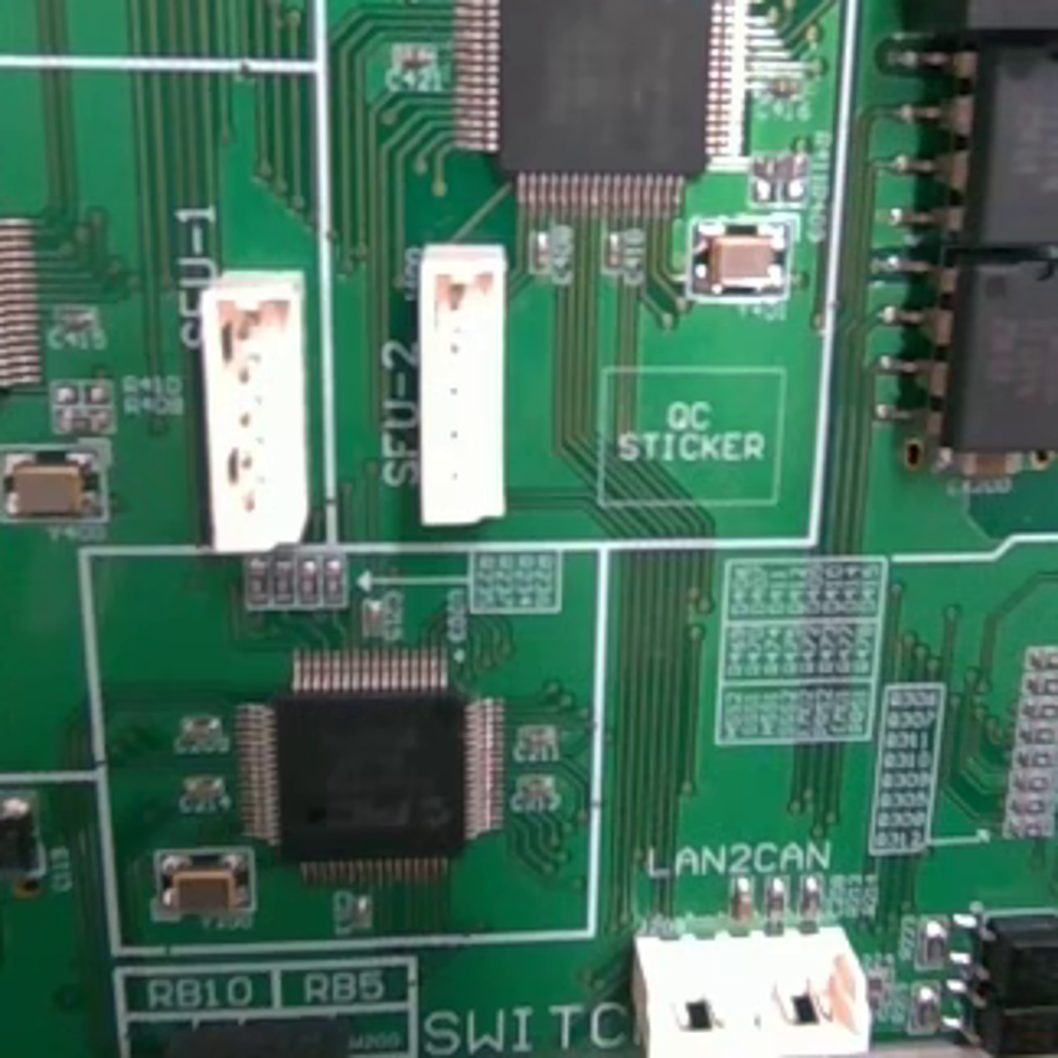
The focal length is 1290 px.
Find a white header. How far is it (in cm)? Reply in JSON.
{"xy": [749, 994], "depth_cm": 7.1}
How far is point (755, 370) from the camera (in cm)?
6.5
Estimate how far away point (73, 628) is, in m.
0.07
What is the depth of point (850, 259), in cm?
6.4
